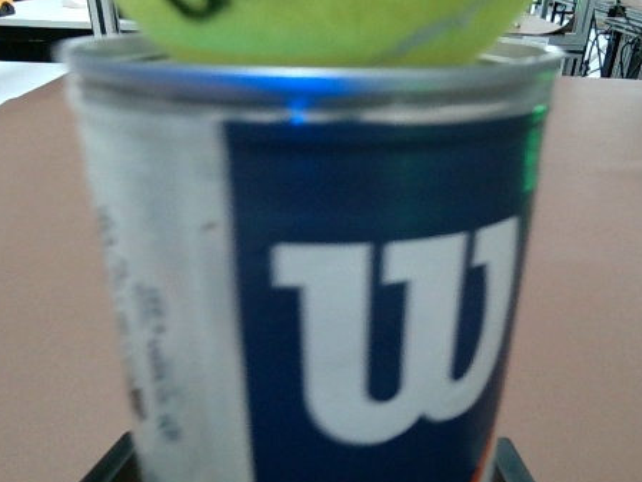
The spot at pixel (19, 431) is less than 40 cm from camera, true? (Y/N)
Y
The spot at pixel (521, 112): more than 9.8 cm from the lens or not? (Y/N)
N
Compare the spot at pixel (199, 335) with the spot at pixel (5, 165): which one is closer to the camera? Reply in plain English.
Weighing the spot at pixel (199, 335) against the spot at pixel (5, 165) for camera distance, the nearer is the spot at pixel (199, 335).
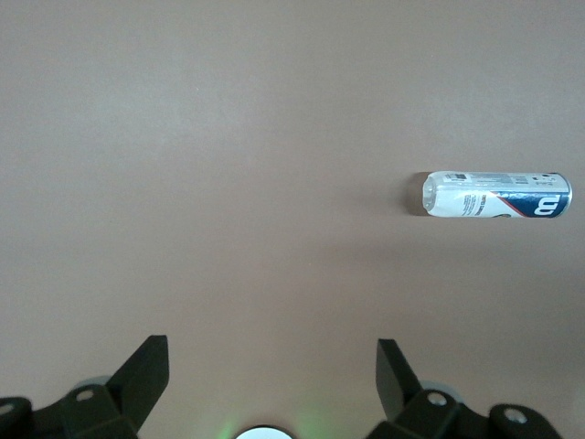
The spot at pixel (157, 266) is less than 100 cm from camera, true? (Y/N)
Y
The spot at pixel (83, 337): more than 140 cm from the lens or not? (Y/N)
N
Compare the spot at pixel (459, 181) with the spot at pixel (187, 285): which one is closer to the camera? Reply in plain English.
Weighing the spot at pixel (459, 181) against the spot at pixel (187, 285) for camera distance, the nearer is the spot at pixel (459, 181).
